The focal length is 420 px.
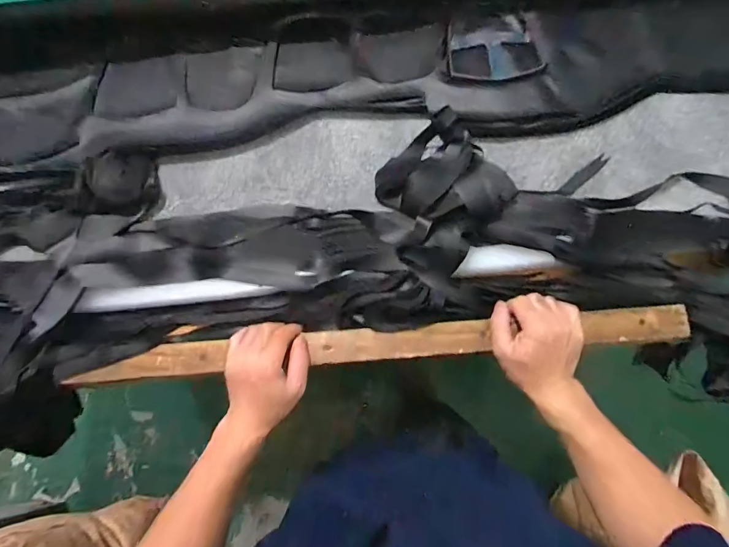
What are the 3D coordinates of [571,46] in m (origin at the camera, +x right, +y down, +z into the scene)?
(0.300, -0.329, 0.616)

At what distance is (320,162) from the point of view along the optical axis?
60.5 cm

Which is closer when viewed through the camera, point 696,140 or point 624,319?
point 624,319

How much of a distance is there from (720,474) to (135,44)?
2087 millimetres

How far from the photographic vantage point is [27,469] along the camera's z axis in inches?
57.22

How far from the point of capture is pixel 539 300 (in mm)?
504

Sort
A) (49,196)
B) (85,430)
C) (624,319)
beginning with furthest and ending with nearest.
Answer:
(85,430), (49,196), (624,319)

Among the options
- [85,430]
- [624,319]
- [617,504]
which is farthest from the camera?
[85,430]

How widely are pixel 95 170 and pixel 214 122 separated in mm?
171

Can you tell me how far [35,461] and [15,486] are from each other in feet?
0.290

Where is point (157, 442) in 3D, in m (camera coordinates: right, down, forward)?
(-0.741, 0.604, 1.520)

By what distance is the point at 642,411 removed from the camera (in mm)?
930

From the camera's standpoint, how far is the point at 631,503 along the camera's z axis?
0.427m

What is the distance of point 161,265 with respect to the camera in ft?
1.789

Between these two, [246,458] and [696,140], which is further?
[696,140]

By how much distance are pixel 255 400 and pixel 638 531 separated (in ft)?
1.341

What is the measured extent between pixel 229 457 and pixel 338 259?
258mm

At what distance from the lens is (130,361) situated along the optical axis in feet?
1.719

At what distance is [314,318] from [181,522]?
257mm

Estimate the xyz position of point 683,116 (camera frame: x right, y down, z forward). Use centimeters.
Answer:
(45.3, -22.3, 60.2)

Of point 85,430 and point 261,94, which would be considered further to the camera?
point 85,430

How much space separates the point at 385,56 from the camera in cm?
60.6

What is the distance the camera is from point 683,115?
0.602 metres
